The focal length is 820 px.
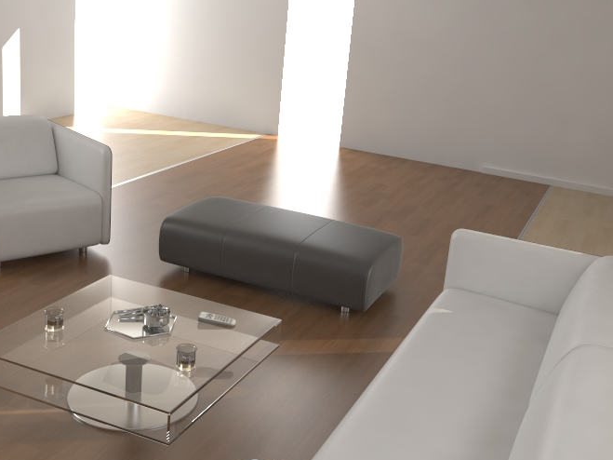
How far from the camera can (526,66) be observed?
7.58 meters

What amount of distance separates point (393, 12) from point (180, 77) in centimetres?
253

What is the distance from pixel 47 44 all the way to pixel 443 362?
6.42 m

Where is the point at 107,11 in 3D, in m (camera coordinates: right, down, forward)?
(-2.23, -2.45, 9.20)

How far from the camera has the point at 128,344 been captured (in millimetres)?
3273

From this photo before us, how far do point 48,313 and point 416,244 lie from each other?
2.99 meters

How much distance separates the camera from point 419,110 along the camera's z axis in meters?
8.08

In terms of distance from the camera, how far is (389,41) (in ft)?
26.3

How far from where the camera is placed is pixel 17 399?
3.38 m

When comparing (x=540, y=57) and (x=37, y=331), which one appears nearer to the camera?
(x=37, y=331)

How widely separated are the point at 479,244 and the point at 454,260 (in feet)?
0.49

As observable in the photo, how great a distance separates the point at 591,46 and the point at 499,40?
813mm

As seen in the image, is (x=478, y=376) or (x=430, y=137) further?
(x=430, y=137)

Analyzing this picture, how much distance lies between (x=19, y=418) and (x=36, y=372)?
19 cm

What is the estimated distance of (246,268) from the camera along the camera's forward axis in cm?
457

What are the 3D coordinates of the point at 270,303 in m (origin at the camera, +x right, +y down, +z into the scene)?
(-0.20, 0.40, 4.53)

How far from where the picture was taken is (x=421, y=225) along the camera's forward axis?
20.2 ft

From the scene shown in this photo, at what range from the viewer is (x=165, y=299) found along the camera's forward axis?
146 inches

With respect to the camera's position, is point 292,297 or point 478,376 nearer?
point 478,376

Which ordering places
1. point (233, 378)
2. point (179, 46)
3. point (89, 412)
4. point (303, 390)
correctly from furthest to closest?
point (179, 46) → point (303, 390) → point (233, 378) → point (89, 412)

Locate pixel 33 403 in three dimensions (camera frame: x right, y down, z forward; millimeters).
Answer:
(-1099, 699, 3361)

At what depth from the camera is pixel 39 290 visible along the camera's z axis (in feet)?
14.5

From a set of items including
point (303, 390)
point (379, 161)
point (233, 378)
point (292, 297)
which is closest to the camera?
point (233, 378)
